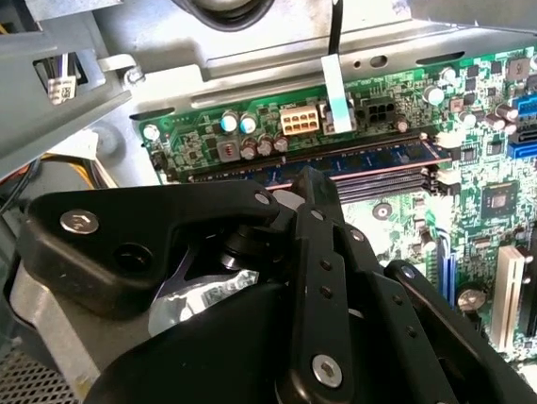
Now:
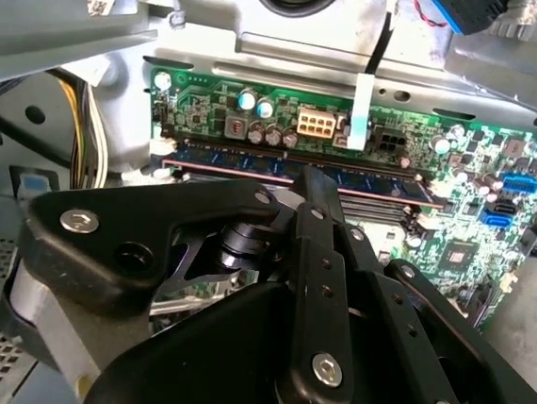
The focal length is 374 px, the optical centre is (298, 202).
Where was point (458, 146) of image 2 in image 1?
[455, 90]
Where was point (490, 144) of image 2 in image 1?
[490, 75]
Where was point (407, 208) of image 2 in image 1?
[424, 169]
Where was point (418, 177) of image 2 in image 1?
[424, 136]
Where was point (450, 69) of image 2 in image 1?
[416, 16]
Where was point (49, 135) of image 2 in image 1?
hidden
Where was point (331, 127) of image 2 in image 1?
[315, 119]
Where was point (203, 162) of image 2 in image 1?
hidden
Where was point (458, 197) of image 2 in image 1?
[476, 141]
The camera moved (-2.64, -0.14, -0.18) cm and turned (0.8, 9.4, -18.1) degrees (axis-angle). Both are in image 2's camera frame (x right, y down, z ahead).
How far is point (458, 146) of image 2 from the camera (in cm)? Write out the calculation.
In image 1: (455, 90)
Lens distortion: small
Without the rotation = (455, 90) rotated by (-0.8, -9.4, 18.1) degrees = (411, 144)
Disparity in x = 411 − 458 = -47 px
Pixels from centre = 411 − 298 = 113 px
Depth = (focal length × move right − pixels from centre × move ahead) / disparity = (374 × (-2.64) − 113 × (-0.18)) / (-47) = (-987.36 − (-20.34)) / (-47) = -967.02 / (-47) = 20.6 cm
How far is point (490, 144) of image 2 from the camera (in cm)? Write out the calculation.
In image 1: (490, 75)
Lens distortion: small
Without the rotation = (490, 75) rotated by (-0.8, -9.4, 18.1) degrees = (444, 141)
Disparity in x = 444 − 490 = -46 px
Pixels from centre = 444 − 298 = 146 px
Depth = (focal length × move right − pixels from centre × move ahead) / disparity = (374 × (-2.64) − 146 × (-0.18)) / (-46) = (-987.36 − (-26.28)) / (-46) = -961.08 / (-46) = 20.9 cm
